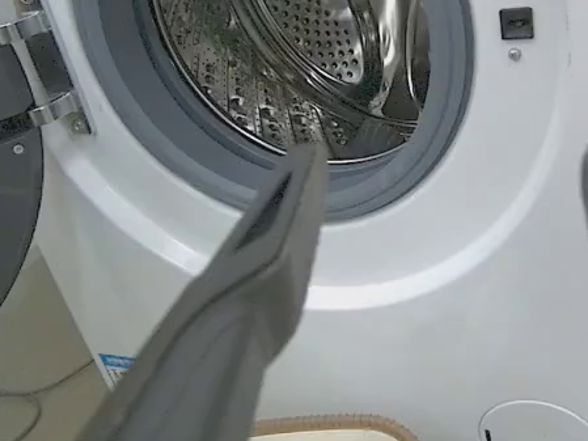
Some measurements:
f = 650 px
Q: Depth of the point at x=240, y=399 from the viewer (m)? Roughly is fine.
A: approximately 0.08 meters
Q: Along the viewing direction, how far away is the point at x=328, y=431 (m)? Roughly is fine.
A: approximately 0.61 meters
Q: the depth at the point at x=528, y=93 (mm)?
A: approximately 424 millimeters
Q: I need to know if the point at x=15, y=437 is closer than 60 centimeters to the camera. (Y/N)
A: N
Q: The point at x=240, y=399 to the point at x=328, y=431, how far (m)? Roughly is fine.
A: approximately 0.56 meters
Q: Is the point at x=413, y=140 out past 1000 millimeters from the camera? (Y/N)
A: N
